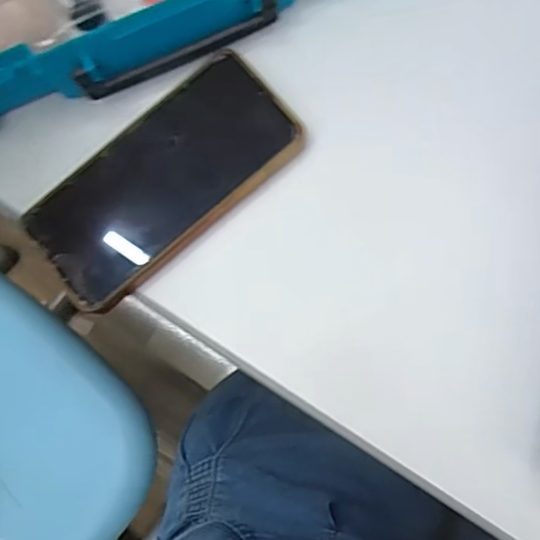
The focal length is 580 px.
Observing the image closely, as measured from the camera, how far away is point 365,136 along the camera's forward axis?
345mm

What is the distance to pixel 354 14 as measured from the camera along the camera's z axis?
14.11 inches

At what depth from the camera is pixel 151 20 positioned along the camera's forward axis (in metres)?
0.332

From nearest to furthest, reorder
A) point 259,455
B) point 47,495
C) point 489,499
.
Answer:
point 489,499
point 259,455
point 47,495

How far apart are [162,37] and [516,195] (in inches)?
8.42

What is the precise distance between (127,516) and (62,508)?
2.52 inches

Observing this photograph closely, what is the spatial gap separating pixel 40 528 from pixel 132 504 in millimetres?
93

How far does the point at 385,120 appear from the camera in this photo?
34.8cm

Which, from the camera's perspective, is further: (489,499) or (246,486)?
(246,486)

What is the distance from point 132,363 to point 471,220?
0.960 meters

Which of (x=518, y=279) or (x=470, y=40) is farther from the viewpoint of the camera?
(x=470, y=40)

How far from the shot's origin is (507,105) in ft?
1.103

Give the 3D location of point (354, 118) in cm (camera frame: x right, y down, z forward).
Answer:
(5.1, -8.6, 34.7)

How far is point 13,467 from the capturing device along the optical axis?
0.608 metres

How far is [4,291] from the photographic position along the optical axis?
644 mm

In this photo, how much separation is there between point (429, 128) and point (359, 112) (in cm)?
4.2

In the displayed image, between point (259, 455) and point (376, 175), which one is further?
point (259, 455)

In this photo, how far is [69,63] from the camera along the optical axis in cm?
33.3

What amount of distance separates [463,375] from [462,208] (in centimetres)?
9.6

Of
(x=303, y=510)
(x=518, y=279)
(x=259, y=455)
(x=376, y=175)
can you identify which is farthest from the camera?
(x=259, y=455)

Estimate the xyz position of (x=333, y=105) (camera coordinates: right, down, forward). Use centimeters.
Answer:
(3.9, -9.3, 34.7)

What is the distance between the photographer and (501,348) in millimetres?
303

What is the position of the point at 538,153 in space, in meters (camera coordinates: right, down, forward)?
(0.151, -0.064, 0.323)
